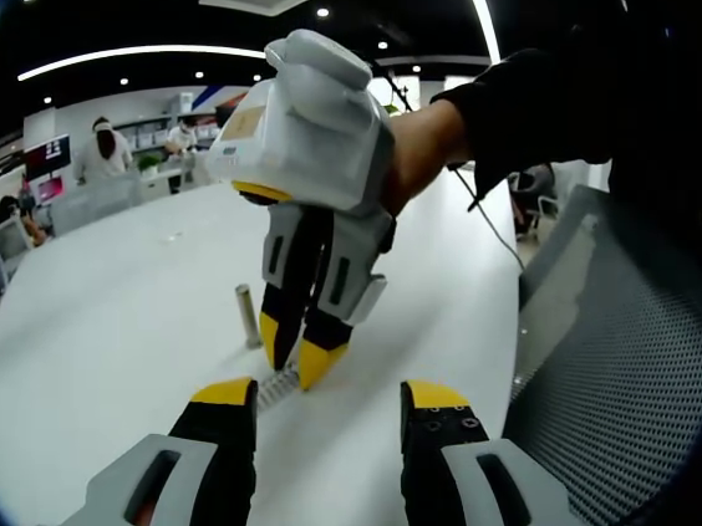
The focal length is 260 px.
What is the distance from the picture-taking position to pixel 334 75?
0.247ft

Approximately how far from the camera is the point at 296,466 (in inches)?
4.70

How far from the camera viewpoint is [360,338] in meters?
0.230

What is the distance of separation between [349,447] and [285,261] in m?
0.127

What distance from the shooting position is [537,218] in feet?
9.944

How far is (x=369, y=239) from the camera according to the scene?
0.136 meters

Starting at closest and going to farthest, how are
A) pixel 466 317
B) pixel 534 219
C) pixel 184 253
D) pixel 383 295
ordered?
pixel 466 317, pixel 383 295, pixel 184 253, pixel 534 219

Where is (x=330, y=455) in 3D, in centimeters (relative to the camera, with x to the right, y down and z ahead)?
(-1.1, 11.7, 12.9)

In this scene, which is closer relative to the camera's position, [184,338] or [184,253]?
[184,338]

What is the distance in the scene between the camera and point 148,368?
16.7cm

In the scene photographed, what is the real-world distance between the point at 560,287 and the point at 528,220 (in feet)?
11.980

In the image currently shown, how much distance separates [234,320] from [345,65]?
242mm

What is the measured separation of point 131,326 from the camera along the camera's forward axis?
0.688 ft

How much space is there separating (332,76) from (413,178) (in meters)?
0.083

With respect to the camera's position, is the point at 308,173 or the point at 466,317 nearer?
the point at 308,173

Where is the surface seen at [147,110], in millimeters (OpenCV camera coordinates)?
(-3383, -2589, 2870)

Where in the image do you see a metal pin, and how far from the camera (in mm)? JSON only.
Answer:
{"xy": [247, 317], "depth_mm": 196}

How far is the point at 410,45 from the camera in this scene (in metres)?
3.184
